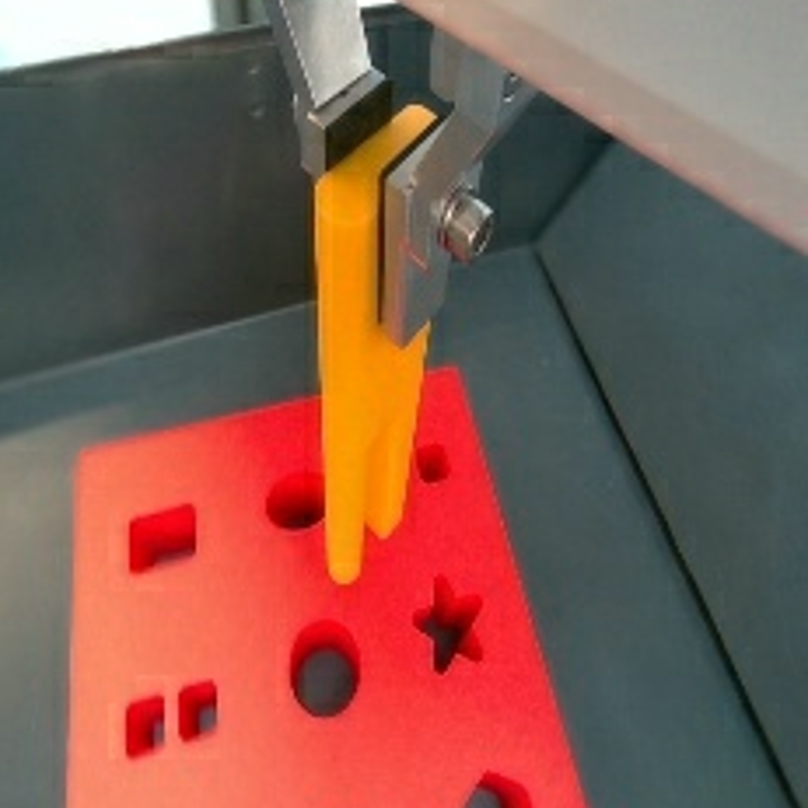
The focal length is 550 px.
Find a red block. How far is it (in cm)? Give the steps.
Location: (208, 603)
Edges: (75, 606), (526, 606)
Apparent span = 526 - 75 = 451 px
Physical span ≈ 23.3 cm
Depth = focal length * physical span / apparent span = 550 * 23.3 / 451 = 28.4 cm
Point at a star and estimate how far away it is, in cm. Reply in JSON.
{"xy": [449, 620], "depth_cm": 30.6}
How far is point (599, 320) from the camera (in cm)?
40.7
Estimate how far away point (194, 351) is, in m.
0.40
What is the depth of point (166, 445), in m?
0.32
